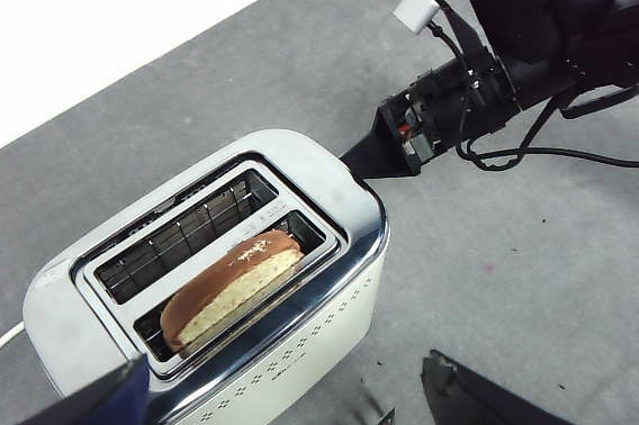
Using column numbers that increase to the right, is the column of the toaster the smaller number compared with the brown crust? Yes
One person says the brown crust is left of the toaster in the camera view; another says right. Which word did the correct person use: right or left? Right
